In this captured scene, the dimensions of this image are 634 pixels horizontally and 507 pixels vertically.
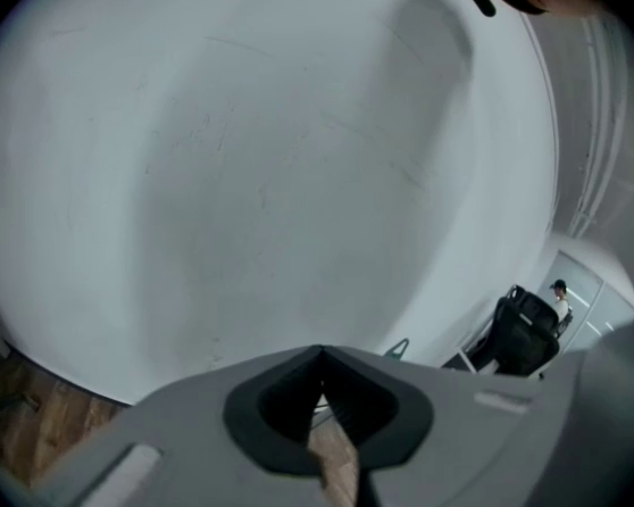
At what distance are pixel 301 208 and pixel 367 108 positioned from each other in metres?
0.17

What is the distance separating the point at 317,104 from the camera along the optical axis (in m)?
0.17

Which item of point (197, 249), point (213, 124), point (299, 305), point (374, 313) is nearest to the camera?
point (213, 124)

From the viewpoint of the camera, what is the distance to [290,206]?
222 mm

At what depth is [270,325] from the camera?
0.31 meters

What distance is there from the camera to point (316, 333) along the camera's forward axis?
1.194ft

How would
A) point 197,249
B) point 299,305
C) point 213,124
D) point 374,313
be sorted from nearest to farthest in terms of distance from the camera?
point 213,124, point 197,249, point 299,305, point 374,313

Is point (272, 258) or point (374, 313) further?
point (374, 313)

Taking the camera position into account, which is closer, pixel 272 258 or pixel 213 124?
pixel 213 124

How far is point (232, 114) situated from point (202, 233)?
14.8 centimetres

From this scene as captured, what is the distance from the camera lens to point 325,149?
0.665 feet

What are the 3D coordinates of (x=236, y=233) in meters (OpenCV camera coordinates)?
(-0.106, -0.027, 0.213)

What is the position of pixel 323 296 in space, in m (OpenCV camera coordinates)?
(0.012, 0.080, 0.315)

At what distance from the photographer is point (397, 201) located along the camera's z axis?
0.27 meters

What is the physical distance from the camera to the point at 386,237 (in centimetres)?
30.0

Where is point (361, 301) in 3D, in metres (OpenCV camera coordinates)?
(0.100, 0.106, 0.363)

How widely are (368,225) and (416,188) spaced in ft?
0.38

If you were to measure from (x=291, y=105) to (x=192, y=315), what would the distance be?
0.34 m

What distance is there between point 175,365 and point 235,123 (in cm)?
47.9

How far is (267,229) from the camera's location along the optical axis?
225 mm

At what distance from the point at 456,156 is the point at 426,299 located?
39.9cm

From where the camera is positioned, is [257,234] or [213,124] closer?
[213,124]

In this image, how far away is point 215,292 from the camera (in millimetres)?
238
